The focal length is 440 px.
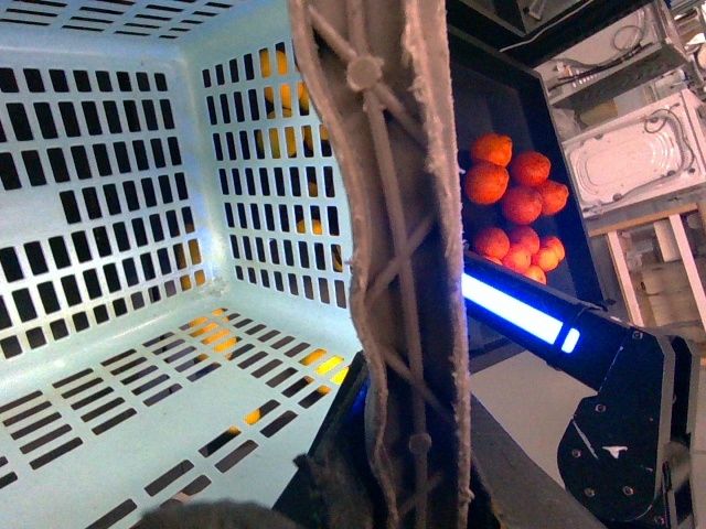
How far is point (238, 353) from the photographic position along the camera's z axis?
0.989ft

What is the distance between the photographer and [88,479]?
0.22 metres

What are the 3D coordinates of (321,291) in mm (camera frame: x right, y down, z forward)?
(-22, 15, 310)

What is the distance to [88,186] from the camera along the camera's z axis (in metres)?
0.29

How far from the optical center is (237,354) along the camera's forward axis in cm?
30.0

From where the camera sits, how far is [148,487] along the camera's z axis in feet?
0.70

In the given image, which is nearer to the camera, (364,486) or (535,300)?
(364,486)

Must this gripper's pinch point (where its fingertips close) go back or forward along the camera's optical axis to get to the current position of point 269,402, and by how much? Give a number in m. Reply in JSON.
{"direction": "forward", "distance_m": 0.158}

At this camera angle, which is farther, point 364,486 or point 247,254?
point 247,254

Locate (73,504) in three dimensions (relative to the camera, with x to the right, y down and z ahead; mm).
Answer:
(-132, 111, 206)

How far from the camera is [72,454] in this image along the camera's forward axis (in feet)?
0.76

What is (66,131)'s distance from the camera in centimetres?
27.2

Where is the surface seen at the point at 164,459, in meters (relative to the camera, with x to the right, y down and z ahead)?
(-0.098, 0.099, 0.229)

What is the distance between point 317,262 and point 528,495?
0.25 metres

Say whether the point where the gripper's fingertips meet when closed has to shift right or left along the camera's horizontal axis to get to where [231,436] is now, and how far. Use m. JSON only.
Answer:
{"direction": "left", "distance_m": 0.077}

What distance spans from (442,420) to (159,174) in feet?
1.01

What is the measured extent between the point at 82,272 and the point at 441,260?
0.30m

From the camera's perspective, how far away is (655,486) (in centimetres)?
20.5

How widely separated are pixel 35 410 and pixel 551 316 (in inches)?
12.88

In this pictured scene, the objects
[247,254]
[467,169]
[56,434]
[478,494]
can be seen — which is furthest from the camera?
[467,169]

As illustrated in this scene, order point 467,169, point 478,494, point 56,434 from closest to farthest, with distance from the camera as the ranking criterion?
point 478,494 < point 56,434 < point 467,169

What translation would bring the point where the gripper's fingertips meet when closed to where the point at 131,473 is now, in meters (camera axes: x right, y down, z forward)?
(-0.122, 0.085, 0.120)

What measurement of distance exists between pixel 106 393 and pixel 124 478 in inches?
2.70

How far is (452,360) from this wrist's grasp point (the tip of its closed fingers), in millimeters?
36

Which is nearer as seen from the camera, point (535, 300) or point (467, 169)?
point (535, 300)

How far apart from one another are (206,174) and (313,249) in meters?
0.11

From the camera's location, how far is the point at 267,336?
0.32m
